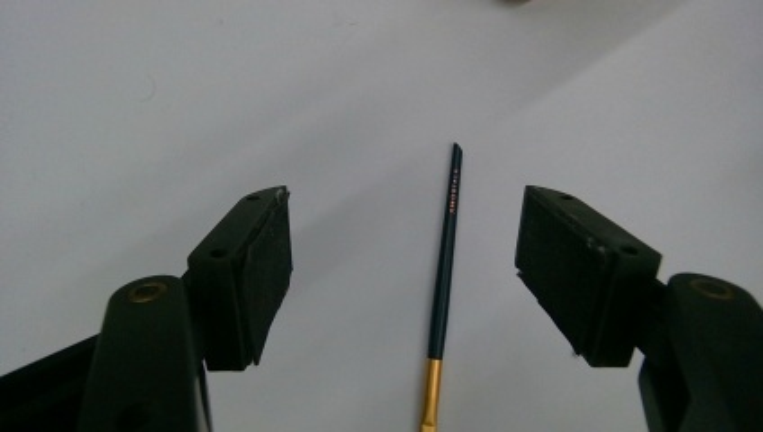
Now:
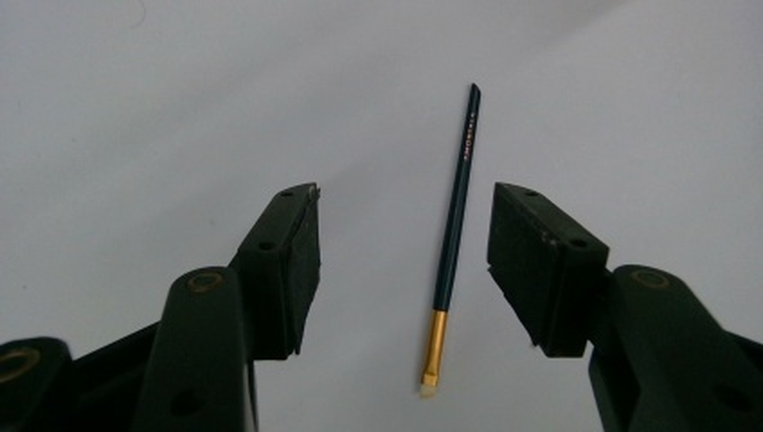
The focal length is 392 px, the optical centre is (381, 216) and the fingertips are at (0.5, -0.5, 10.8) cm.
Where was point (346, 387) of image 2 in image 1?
out of view
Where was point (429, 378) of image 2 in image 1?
[427, 428]
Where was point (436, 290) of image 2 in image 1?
[430, 338]
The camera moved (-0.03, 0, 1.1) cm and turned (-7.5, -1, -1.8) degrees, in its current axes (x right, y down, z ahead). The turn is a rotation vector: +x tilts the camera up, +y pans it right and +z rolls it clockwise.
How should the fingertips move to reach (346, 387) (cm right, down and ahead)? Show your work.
Same point in image 1: out of view, so can't triangulate
Estimated depth ≈ 18.5 cm
Right of the camera = (x - centre x) * depth / focal length = (346 - 381) * 18.5 / 392 = -1.7 cm
Down from the camera = (y - centre y) * depth / focal length = (387 - 216) * 18.5 / 392 = 8.1 cm
Offset = (right, down, depth) - fingertips = (-1.7, 8.1, 18.5) - (0.5, -0.5, 10.8) = (-2.2, 8.6, 7.7) cm
Is that point where the fingertips would close? no
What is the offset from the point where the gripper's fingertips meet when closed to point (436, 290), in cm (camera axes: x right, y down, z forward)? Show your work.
Same point in image 1: (430, 338)
Lens distortion: small
Corrected for the turn = (430, 338) rotated by (7.5, 1, 1.8) degrees = (432, 285)
Disparity in y = 285 - 290 = -5 px, too small to triangulate
Estimated depth ≈ 18.6 cm
Right of the camera = (x - centre x) * depth / focal length = (436 - 381) * 18.6 / 392 = 2.6 cm
Down from the camera = (y - centre y) * depth / focal length = (290 - 216) * 18.6 / 392 = 3.5 cm
Offset = (right, down, depth) - fingertips = (2.6, 3.5, 18.6) - (0.5, -0.5, 10.8) = (2.1, 4.0, 7.8) cm
Is that point where the fingertips would close? no
